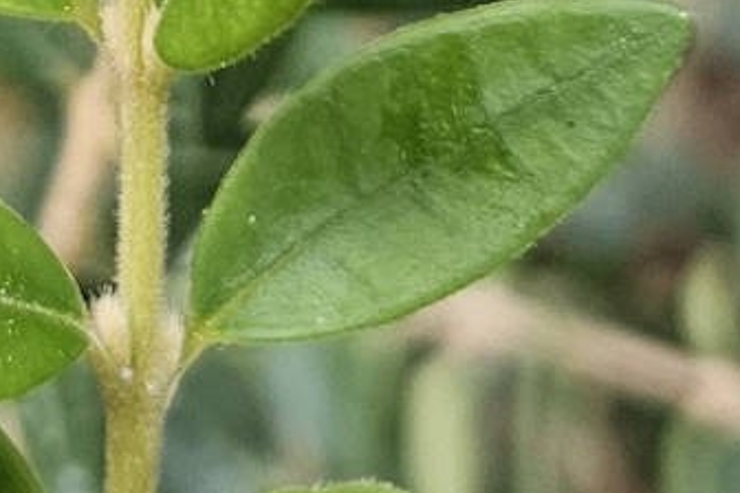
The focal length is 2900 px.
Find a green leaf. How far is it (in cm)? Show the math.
Pixel: (426, 163)
Endpoints: (192, 304), (681, 14)
Apparent size = √((681 − 192)² + (304 − 14)²) = 569 px
Real size ≈ 2.6 cm
Distance from the camera = focal length × real size / apparent size = 2900 × 2.6 / 569 = 13.3 cm
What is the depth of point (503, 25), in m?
0.126
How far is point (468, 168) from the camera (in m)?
0.129
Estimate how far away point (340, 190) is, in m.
0.134
